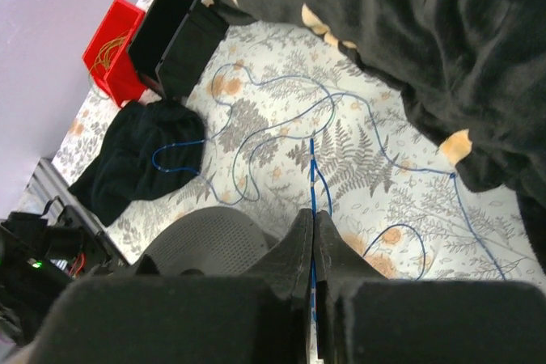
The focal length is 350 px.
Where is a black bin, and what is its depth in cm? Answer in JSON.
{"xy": [179, 36], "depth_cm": 54.8}
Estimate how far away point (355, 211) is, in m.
0.423
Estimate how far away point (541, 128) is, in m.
0.243
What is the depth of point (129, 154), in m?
0.590
